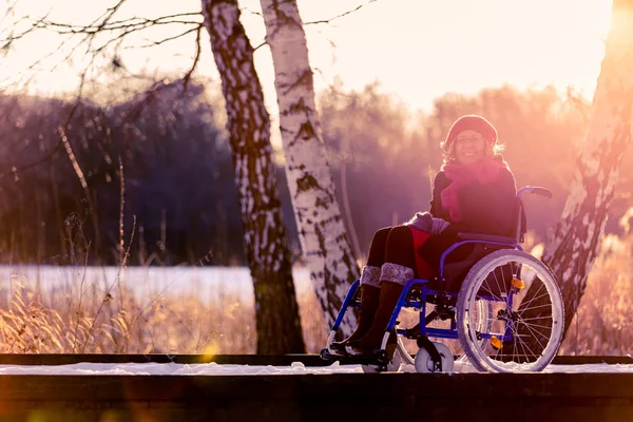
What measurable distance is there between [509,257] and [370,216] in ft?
182

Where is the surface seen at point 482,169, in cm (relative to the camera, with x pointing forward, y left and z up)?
(912, -78, 20)

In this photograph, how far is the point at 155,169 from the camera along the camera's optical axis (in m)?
62.7

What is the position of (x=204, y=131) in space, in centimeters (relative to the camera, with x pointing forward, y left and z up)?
(6253, 364, 258)

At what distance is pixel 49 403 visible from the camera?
266 inches

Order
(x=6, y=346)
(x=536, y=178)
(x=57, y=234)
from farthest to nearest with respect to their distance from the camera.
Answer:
(x=536, y=178)
(x=57, y=234)
(x=6, y=346)

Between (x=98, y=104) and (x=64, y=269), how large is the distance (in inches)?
102

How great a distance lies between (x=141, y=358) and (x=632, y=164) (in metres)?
22.0

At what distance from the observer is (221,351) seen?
15.4m

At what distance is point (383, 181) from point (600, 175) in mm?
55970

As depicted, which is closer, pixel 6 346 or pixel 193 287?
pixel 6 346

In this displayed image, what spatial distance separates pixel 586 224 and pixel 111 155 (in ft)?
136

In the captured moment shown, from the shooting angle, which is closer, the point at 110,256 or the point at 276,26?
the point at 276,26

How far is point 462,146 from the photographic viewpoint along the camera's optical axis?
30.5 ft

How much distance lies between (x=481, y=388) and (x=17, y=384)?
1689mm

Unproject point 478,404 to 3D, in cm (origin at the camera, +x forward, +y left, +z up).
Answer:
(711, -60, -71)

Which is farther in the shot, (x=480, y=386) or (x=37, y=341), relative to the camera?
(x=37, y=341)

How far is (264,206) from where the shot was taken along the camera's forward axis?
12930mm

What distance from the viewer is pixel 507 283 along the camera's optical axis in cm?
891

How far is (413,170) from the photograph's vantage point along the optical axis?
69.5m

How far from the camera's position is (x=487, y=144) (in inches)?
366

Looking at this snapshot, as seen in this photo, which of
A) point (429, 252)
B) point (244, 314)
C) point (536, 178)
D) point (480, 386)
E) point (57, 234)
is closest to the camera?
point (480, 386)

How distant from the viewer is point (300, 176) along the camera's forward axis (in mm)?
12187
